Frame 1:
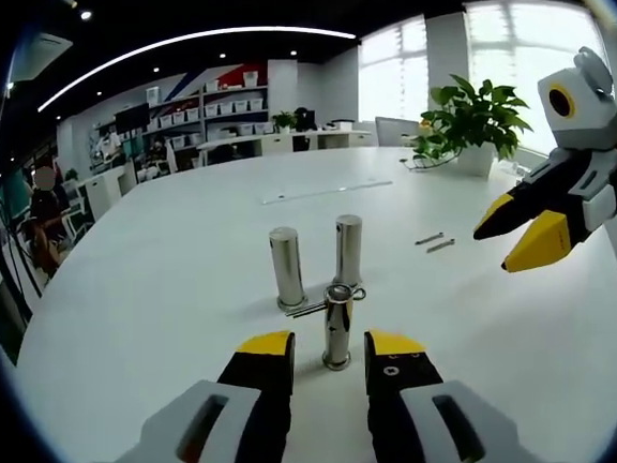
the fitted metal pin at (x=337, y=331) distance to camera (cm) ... 10.8
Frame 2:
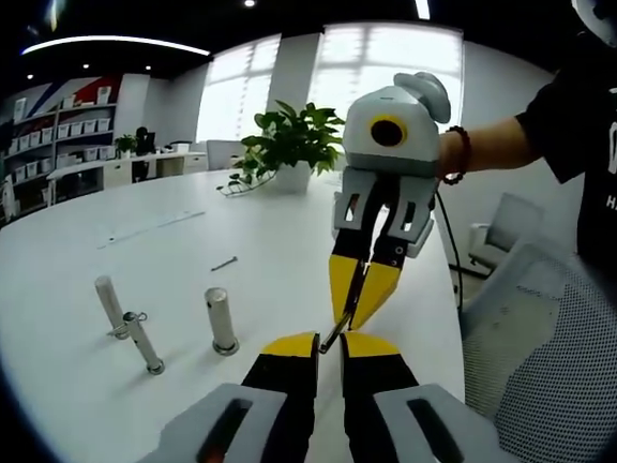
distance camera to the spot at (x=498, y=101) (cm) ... 150.1
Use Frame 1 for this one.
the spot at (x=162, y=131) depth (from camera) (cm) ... 396.0
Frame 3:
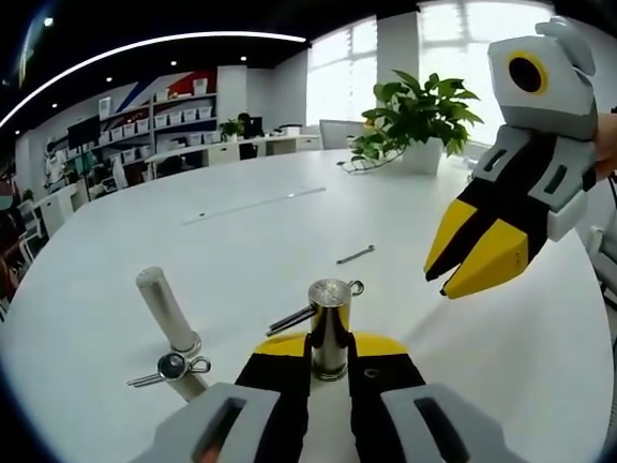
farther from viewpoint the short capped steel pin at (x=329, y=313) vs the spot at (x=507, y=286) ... spot at (x=507, y=286)
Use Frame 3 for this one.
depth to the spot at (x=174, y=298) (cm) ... 12.2
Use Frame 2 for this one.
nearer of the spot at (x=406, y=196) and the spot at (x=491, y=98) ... spot at (x=406, y=196)
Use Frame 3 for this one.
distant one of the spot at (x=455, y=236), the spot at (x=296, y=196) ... spot at (x=296, y=196)
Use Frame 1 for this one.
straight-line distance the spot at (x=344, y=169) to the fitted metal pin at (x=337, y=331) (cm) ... 56.2
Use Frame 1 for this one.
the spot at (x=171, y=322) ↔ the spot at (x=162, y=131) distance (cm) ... 547.2
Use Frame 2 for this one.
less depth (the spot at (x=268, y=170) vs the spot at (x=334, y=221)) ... spot at (x=334, y=221)
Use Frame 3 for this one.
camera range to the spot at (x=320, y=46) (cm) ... 341.4
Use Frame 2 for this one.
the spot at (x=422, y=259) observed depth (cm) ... 43.3
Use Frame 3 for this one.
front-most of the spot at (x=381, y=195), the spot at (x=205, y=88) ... spot at (x=381, y=195)
